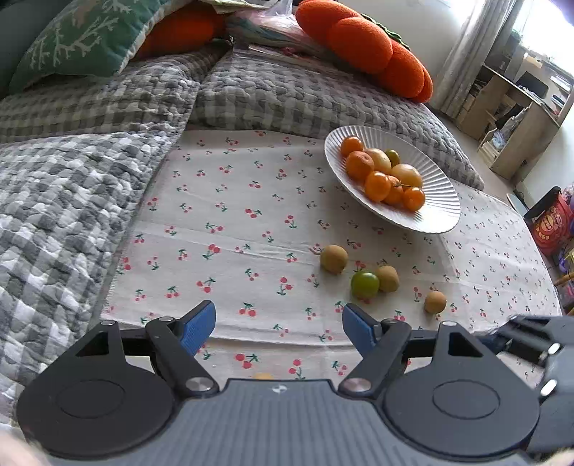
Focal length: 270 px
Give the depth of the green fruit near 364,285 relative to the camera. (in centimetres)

About 24.0 cm

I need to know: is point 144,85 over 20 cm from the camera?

Yes

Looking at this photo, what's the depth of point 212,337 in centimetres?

About 20.3 cm

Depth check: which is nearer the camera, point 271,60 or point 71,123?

Point 71,123

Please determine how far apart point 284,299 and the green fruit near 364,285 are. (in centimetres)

About 7.6 cm

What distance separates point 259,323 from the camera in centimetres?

About 21.8 cm

